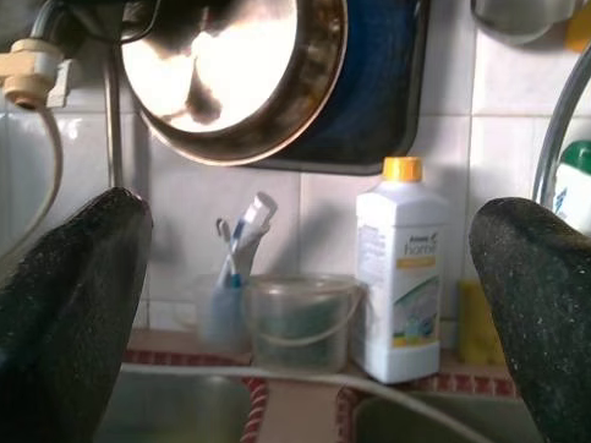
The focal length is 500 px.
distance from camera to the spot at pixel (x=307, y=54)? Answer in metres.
~0.467 metres

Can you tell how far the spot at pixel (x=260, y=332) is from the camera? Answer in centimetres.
~49.6 centimetres

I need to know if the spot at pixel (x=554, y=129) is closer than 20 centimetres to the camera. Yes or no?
no

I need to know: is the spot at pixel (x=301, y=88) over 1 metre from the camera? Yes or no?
no

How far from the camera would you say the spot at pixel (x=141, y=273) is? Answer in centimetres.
~9.6 centimetres

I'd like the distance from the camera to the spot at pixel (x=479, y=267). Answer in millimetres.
~103 millimetres

